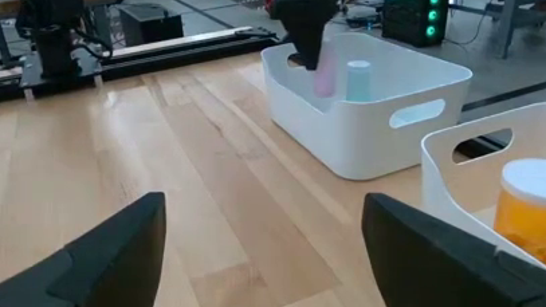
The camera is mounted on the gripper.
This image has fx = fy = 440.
* **point 397,16 vs point 207,132 depth delta (m):** 2.545
* **spatial distance point 433,102 to point 306,34 (m):** 0.139
* **camera depth of point 306,34 (m):** 0.448
* **farther item, point 303,170 vs point 246,10:** point 246,10
* **viewer distance to point 323,63 (m):** 0.507
